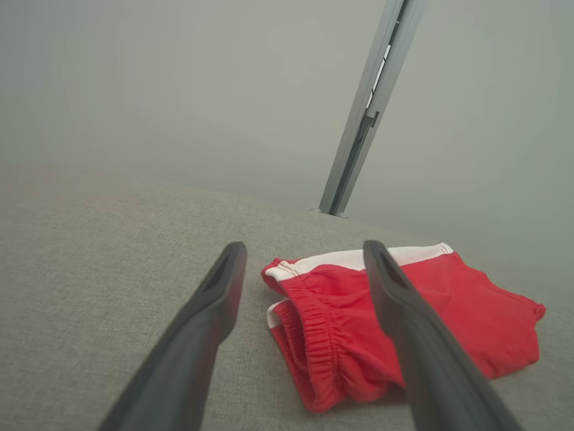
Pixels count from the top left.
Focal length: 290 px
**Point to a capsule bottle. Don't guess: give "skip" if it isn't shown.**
skip

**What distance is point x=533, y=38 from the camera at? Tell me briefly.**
Seen from the camera, point x=533, y=38 lies at a depth of 22.1 inches.

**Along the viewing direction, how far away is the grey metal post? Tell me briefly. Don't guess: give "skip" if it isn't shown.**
The grey metal post lies at roughly 26.4 inches from the camera.

